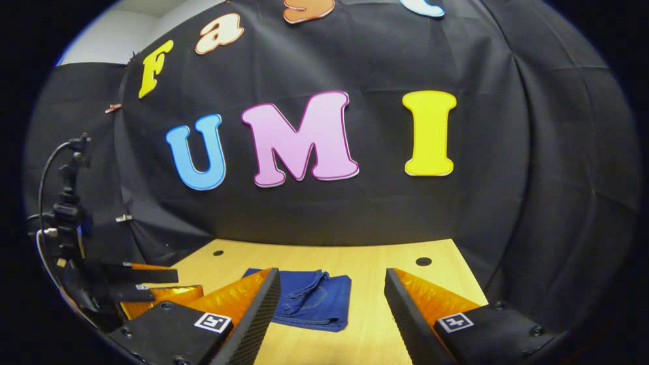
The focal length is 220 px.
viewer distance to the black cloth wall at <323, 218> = 0.75 m.
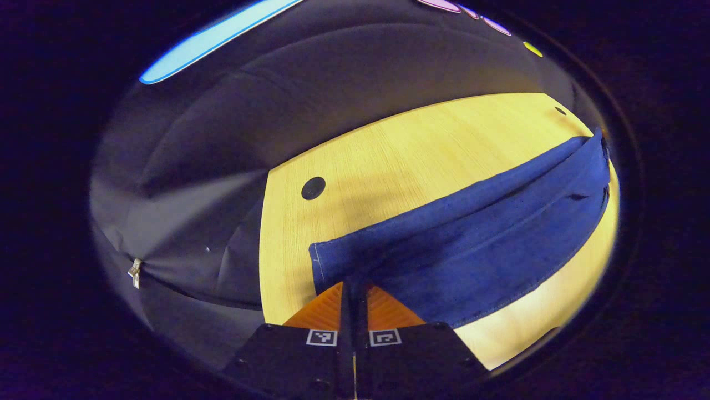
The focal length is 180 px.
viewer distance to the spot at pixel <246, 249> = 0.44 m.
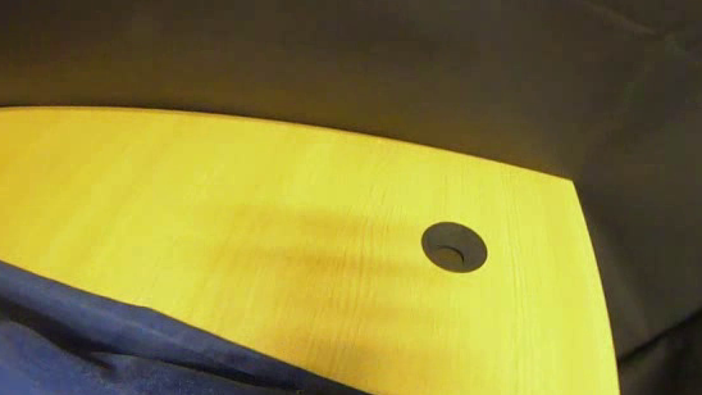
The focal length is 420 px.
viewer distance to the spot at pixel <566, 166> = 0.39 m.
